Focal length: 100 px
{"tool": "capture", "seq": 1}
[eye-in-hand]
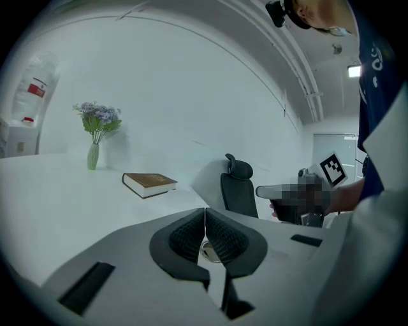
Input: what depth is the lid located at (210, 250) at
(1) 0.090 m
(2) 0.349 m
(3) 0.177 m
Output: 3
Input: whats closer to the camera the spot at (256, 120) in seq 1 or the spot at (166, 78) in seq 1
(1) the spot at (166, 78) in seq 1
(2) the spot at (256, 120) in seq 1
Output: 1
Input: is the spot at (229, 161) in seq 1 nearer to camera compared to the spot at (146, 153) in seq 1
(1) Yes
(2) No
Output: 2
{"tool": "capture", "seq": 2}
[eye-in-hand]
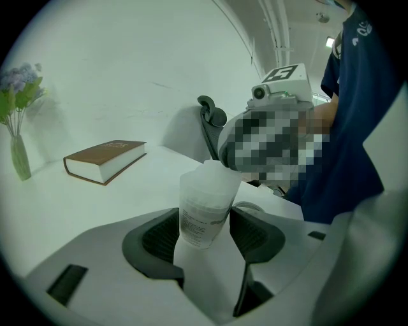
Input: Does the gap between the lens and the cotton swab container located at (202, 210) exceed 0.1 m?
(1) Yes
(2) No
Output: 2
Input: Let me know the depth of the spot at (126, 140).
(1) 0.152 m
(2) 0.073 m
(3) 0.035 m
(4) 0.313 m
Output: 4
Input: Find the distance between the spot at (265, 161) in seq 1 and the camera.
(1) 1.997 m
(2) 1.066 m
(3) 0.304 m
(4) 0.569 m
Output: 2
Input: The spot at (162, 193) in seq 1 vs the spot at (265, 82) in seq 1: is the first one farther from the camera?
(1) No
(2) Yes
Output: 1
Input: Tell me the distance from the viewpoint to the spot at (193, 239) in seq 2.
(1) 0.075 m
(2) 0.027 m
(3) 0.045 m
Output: 1
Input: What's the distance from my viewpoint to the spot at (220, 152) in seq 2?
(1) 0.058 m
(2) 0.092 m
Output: 2
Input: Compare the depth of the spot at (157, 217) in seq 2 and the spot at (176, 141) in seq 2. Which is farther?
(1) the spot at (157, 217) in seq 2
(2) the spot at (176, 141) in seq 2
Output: 2
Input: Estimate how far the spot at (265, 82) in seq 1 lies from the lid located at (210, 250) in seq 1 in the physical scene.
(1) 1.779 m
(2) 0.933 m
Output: 1
